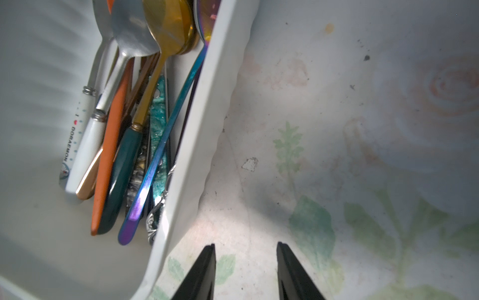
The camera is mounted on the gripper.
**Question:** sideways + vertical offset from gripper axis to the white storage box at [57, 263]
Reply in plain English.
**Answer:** Move the gripper 0.114 m left and 0.014 m down.

